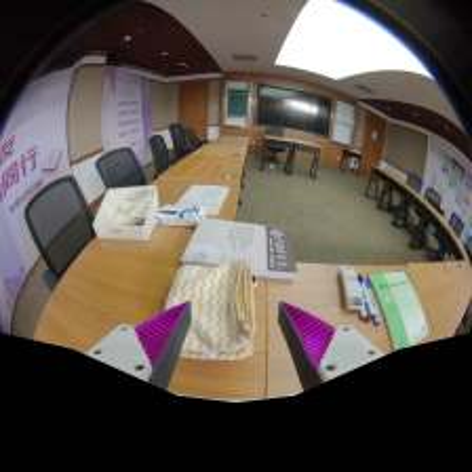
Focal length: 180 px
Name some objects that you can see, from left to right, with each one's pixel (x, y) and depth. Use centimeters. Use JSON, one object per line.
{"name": "white box", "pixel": [104, 228], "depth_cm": 49.4}
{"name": "black mesh chair", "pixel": [119, 167], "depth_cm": 116.2}
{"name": "purple white banner", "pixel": [125, 106], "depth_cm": 244.8}
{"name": "black mesh chair", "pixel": [159, 150], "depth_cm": 164.0}
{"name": "black mesh chair", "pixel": [180, 146], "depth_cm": 222.0}
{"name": "black mesh chair", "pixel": [190, 133], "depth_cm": 279.6}
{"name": "wooden door", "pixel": [192, 95], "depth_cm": 418.6}
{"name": "thick white book", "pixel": [209, 197], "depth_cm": 77.2}
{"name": "yellow striped cloth", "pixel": [222, 300], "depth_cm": 30.8}
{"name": "thick white book", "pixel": [268, 251], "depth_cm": 48.1}
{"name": "black mesh chair", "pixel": [277, 131], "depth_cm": 411.4}
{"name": "black television screen", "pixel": [285, 108], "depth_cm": 424.9}
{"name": "wooden door", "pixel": [374, 140], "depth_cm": 438.6}

